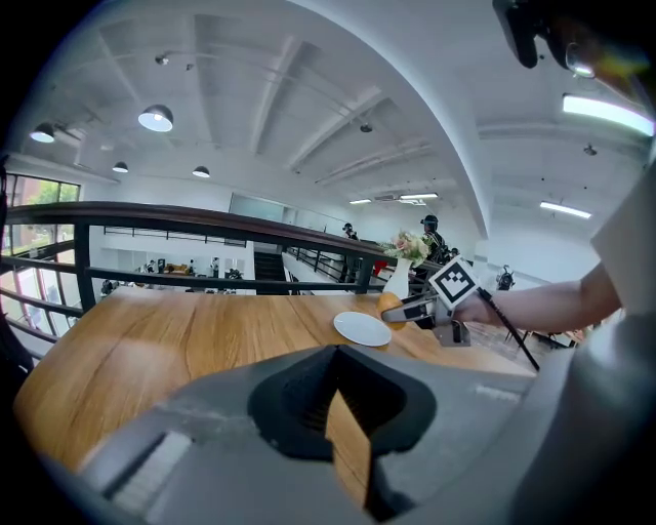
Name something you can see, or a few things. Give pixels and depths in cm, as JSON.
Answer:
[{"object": "plate", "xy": [361, 328], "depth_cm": 38.5}]

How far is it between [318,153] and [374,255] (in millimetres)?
4657

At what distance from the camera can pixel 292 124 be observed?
3040 mm

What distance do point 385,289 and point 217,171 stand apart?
669.9cm

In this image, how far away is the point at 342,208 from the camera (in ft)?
20.607

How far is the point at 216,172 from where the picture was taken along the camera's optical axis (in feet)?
14.313

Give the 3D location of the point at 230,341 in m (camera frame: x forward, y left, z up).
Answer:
(0.241, 0.187, -0.142)

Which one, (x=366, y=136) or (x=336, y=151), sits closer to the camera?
(x=366, y=136)

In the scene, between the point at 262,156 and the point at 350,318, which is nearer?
the point at 350,318

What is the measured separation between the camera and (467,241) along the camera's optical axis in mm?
3869

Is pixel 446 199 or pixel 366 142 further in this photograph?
pixel 446 199

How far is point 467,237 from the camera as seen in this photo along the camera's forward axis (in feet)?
12.701

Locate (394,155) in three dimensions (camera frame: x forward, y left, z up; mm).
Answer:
(3036, -1476, 2587)

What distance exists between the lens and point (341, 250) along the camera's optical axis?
696 mm

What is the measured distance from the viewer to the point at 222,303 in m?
0.359

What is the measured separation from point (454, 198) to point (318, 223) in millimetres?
4951

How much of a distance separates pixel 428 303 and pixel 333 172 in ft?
18.164

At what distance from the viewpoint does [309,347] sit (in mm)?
288
